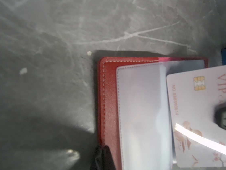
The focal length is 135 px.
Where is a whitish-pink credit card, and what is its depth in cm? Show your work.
Location: (196, 114)
Edges: (200, 69), (208, 167)
Size in pixels = sqrt((208 - 200)**2 + (167 - 69)**2) = 98 px
Real size ~ 8.8 cm
Distance = focal length * real size / size in pixels = 135 * 8.8 / 98 = 12.1 cm
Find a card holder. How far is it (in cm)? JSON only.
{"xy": [108, 101], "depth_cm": 9.4}
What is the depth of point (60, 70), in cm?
7.9
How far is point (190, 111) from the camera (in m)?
0.12
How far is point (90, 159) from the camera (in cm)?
9.1
